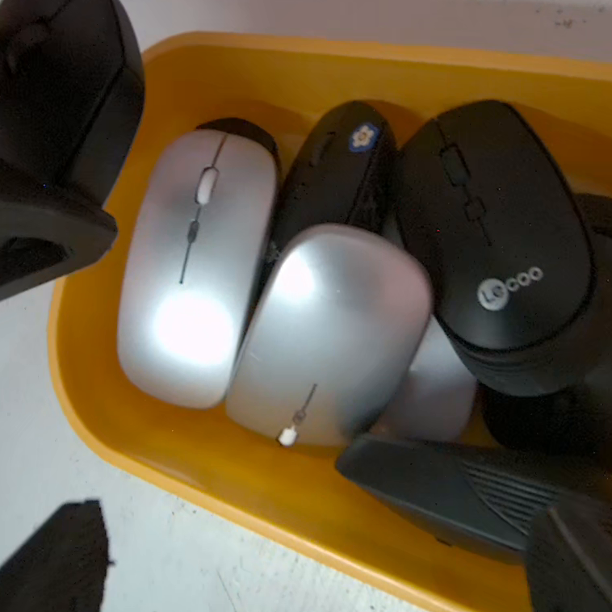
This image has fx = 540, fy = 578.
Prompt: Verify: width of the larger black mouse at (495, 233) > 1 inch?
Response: yes

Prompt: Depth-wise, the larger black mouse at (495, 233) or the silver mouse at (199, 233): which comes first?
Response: The larger black mouse, by the look of it.

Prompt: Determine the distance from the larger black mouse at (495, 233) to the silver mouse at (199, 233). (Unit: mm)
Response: I get 116 millimetres.

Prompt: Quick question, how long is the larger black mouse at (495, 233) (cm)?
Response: I'd say 9.9 centimetres.

